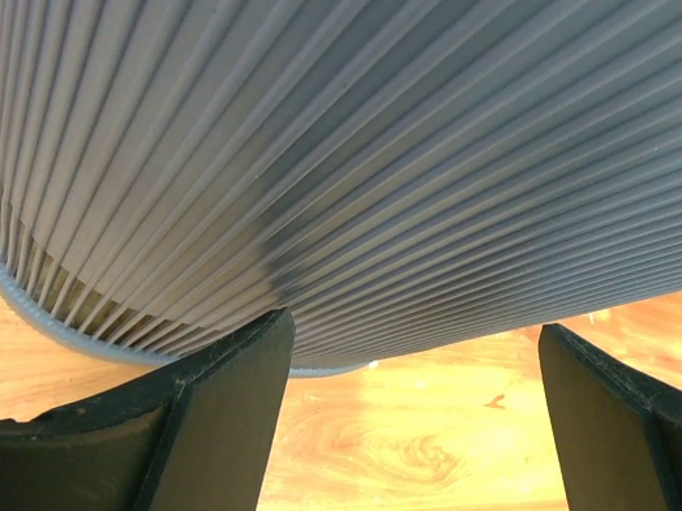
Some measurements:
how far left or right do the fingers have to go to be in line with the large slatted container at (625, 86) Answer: Right 3.4 centimeters
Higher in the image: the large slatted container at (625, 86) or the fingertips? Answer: The large slatted container at (625, 86)
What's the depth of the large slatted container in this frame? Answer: 8.0 centimeters
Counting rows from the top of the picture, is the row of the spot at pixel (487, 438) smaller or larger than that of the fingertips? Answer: Larger
